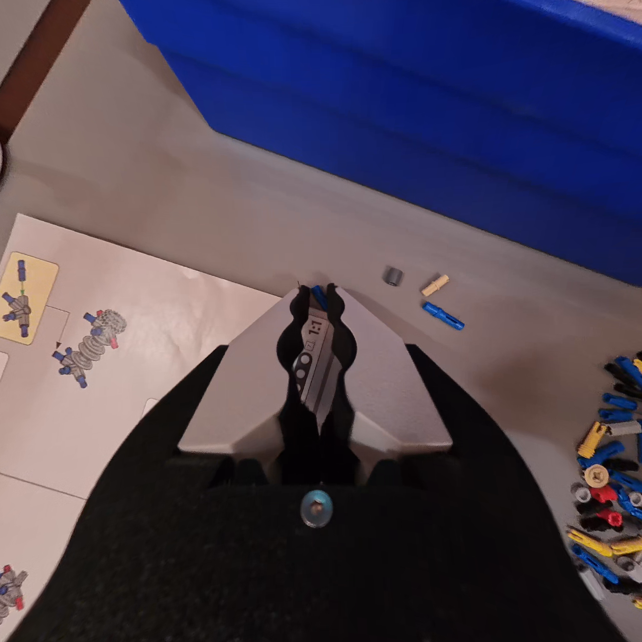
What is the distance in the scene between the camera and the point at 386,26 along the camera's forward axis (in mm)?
68

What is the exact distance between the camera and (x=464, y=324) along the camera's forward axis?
0.153 metres

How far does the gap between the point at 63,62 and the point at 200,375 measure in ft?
0.701

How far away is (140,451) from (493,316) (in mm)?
171

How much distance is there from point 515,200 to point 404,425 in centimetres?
11.3

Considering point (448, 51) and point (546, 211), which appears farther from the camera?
point (546, 211)

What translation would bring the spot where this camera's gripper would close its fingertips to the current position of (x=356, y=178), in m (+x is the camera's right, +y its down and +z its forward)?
(0.020, -0.065, -0.003)

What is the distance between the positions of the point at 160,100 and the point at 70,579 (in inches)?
8.28

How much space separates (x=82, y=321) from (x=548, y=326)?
260 millimetres

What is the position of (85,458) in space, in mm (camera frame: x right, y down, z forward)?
(-124, 73, 142)

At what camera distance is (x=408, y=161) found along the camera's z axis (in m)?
0.119

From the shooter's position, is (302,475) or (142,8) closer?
(142,8)

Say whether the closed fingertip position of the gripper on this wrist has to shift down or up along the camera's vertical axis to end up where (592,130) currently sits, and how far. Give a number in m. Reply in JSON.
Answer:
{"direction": "up", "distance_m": 0.039}

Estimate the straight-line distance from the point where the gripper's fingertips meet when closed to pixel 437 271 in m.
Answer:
0.068

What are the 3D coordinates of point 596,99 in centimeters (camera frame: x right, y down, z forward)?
(6.9, -5.5, 6.7)

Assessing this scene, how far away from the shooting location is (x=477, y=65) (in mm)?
70

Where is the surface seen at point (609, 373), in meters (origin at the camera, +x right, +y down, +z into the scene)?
(0.164, 0.030, 0.153)

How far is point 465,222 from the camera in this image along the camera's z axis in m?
0.155

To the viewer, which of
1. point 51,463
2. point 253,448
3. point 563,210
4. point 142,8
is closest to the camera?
point 253,448

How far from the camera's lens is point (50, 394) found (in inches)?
5.64

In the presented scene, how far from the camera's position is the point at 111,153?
0.154 m

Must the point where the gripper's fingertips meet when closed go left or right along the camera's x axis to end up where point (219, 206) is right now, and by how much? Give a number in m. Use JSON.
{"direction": "left", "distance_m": 0.058}

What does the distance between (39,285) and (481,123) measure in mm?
217

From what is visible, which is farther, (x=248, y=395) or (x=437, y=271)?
(x=437, y=271)

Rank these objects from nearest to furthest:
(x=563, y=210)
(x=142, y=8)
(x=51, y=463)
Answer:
(x=142, y=8) < (x=563, y=210) < (x=51, y=463)

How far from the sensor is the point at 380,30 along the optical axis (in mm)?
70

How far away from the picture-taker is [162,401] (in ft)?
0.248
